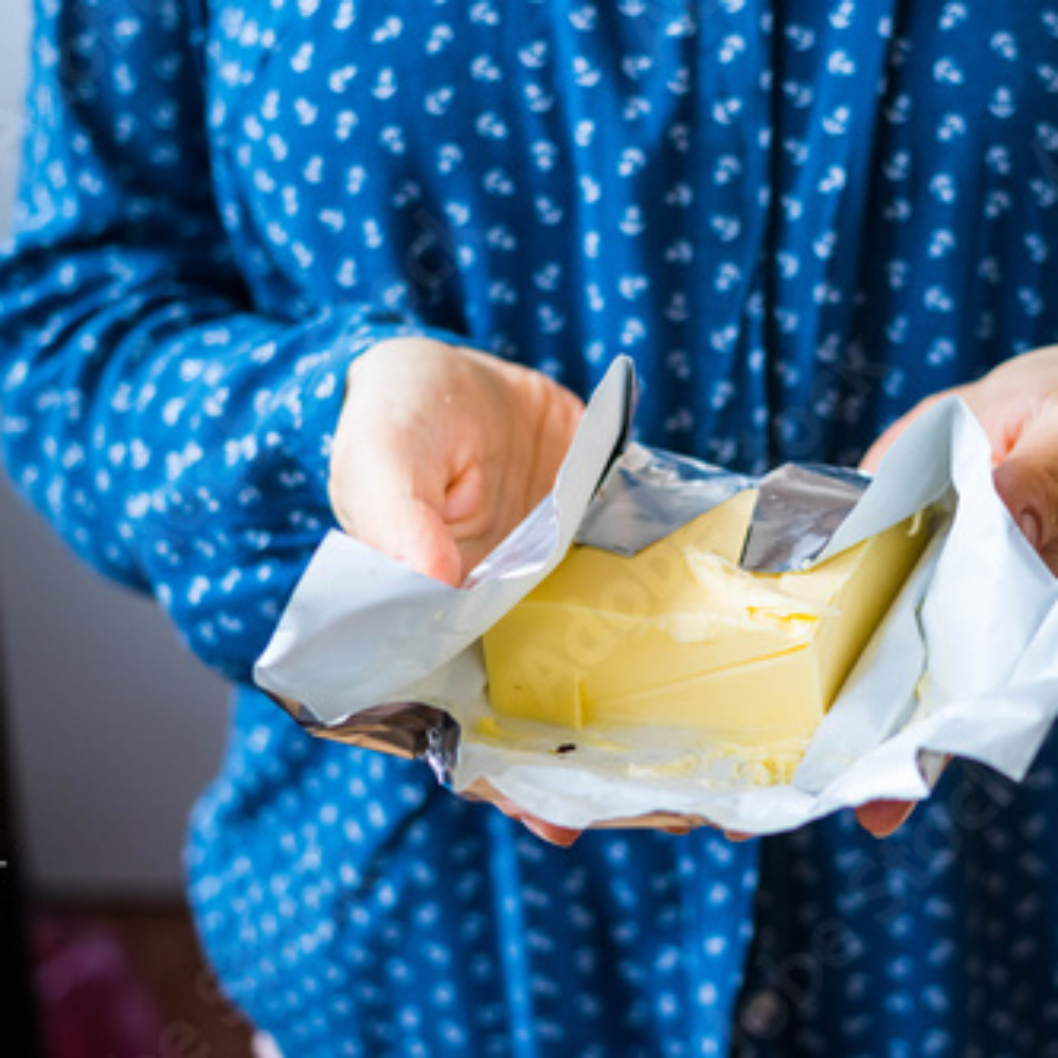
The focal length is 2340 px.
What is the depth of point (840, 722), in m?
0.525
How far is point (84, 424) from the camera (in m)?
0.583
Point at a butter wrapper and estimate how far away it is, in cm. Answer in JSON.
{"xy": [630, 500], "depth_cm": 53.7}
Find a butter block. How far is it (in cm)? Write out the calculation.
Pixel: (697, 637)
Edge pixels: (487, 665), (888, 608)
Apparent size = sqrt((888 - 487)^2 + (665 - 608)^2) = 405 px
True size ≈ 9.3 cm
Depth = focal length * true size / apparent size = 2340 * 9.3 / 405 = 53.7 cm
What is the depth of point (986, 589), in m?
0.492
